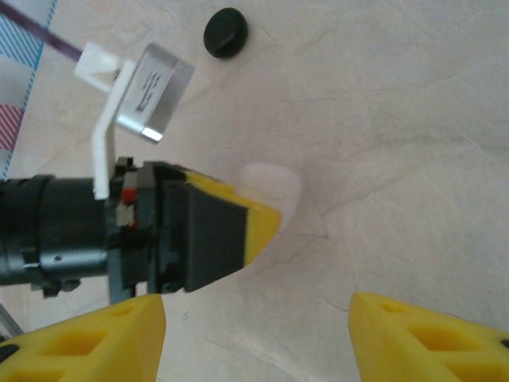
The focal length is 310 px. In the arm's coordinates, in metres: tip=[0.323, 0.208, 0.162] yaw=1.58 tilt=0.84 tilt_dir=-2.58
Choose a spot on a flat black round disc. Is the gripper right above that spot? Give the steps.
Flat black round disc: pixel (225, 32)
Spot straight below the gripper: (365, 283)
Offset right in the image ≈ -0.104 m
Offset up in the image ≈ 0.236 m
Image right, in the arm's axes = (cos(yaw), sin(yaw)) = (cos(1.58), sin(1.58)) = (-0.009, 1.000)
Image up, in the arm's axes = (-sin(yaw), cos(yaw)) = (-1.000, -0.009)
Move = offset right × image right + offset up × image up = -0.104 × (-0.009, 1.000) + 0.236 × (-1.000, -0.009) = (-0.235, -0.106) m
New position = tip + move = (0.323, 0.208) + (-0.235, -0.106) = (0.088, 0.102) m
Distance to move = √((-0.235)² + (-0.106)²) = 0.258 m
Lined up (within 0.02 m)? 0.258 ≥ 0.02, so no
